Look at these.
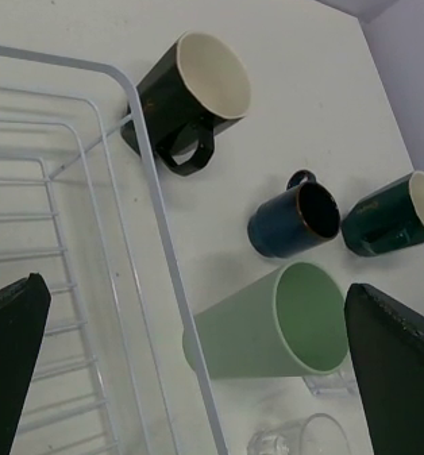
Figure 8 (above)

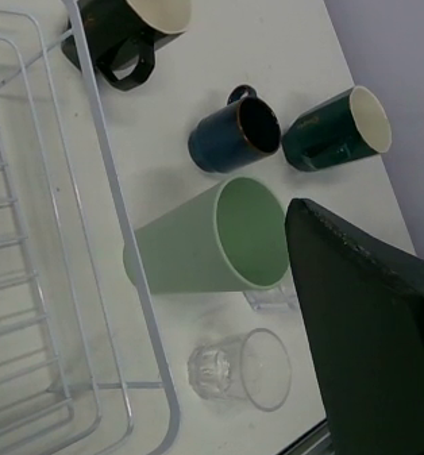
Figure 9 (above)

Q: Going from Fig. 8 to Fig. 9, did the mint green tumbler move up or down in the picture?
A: up
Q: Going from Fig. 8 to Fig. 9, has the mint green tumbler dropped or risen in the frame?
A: risen
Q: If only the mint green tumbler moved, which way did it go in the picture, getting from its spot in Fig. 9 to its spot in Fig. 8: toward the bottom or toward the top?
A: toward the bottom
